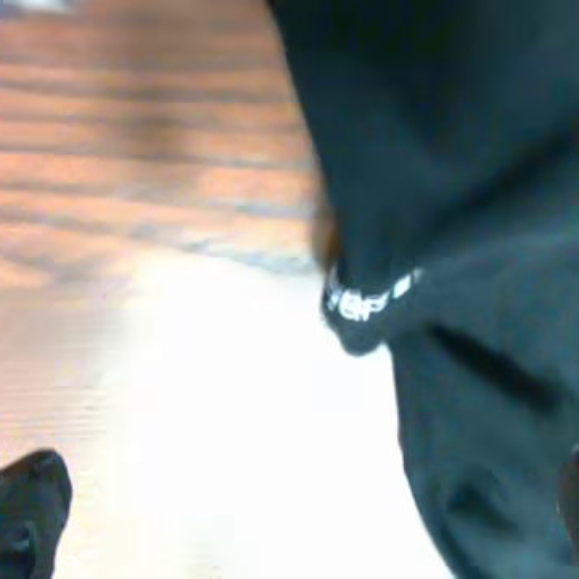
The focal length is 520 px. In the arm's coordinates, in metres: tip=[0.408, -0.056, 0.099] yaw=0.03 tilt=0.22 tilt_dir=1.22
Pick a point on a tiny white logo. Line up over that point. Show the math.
Tiny white logo: at (370, 304)
Where the gripper would land: (291, 309)
Offset right in the picture: about 0.029 m
Offset up in the picture: about 0.003 m
Picture right, in the arm's axes = (cos(yaw), sin(yaw)) = (cos(0.03), sin(0.03)) = (1.000, 0.030)
Picture up, in the arm's axes = (-sin(yaw), cos(yaw)) = (-0.030, 1.000)
Move = offset right * picture right + offset up * picture up = 0.029 * (1.000, 0.030) + 0.003 * (-0.030, 1.000) = (0.029, 0.004) m
New position = tip + move = (0.408, -0.056) + (0.029, 0.004) = (0.437, -0.052) m
Length of the move = sqrt(0.029^2 + 0.004^2) = 0.029 m
Lined up before the move (within 0.02 m)? 0.029 >= 0.02, so no
